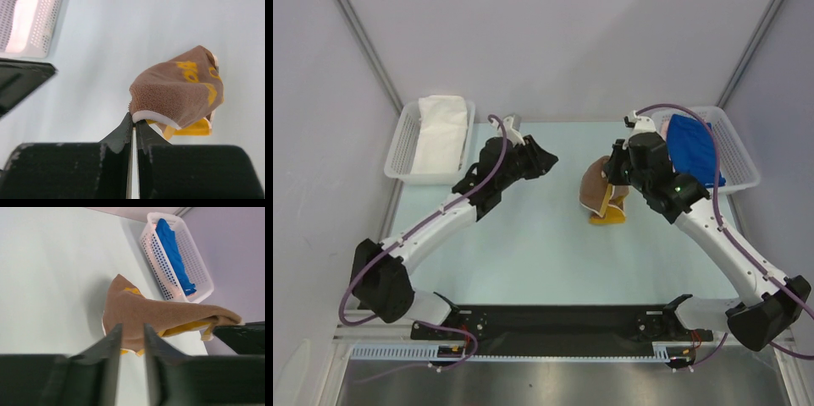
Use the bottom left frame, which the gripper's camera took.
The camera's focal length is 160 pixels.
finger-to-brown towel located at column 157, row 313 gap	4 inches
